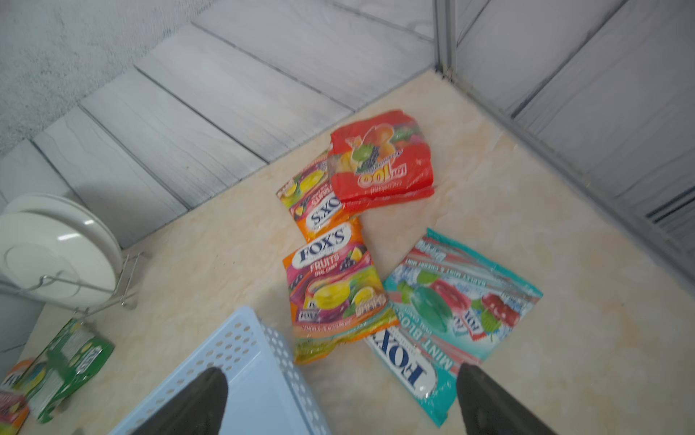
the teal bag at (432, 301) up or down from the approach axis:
down
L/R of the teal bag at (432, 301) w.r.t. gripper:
right
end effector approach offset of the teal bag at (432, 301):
15 cm
